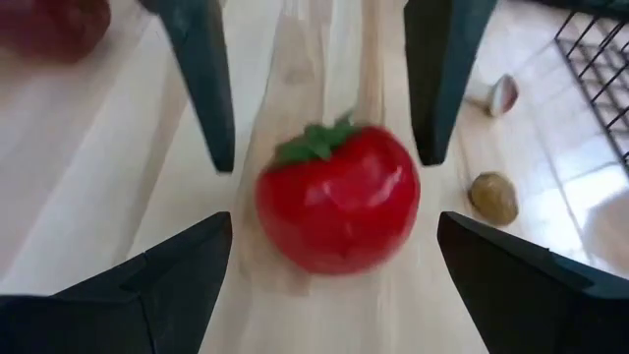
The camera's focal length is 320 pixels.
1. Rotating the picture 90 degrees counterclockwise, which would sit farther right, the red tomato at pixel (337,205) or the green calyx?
The red tomato.
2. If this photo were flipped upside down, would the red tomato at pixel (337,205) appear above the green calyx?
Yes.
